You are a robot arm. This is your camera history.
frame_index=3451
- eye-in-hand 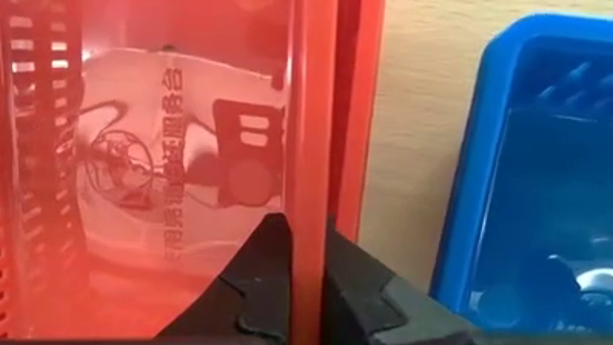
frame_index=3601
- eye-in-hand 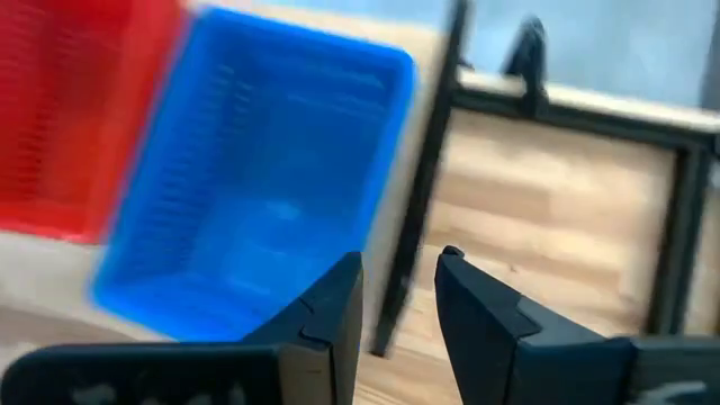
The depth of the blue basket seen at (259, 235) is 216 mm.
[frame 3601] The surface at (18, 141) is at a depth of 238 mm.
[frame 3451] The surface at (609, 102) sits 144 mm from the camera.
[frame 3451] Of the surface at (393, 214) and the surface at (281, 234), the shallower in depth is the surface at (281, 234).
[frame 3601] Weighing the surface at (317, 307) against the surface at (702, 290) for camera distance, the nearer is the surface at (317, 307).
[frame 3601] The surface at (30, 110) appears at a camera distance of 244 mm.
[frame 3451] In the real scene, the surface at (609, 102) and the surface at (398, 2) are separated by 69 mm, point to point.
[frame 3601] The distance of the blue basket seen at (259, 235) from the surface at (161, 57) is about 114 mm.
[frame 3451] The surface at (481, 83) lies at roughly 111 mm from the camera.
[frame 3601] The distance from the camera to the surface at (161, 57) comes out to 203 mm.
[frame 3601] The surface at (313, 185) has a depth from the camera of 215 mm.
